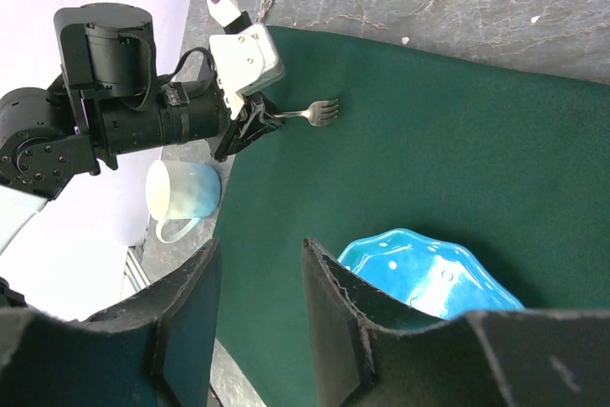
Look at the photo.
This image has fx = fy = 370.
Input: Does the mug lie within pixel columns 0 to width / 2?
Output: Yes
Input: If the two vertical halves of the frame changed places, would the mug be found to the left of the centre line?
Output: No
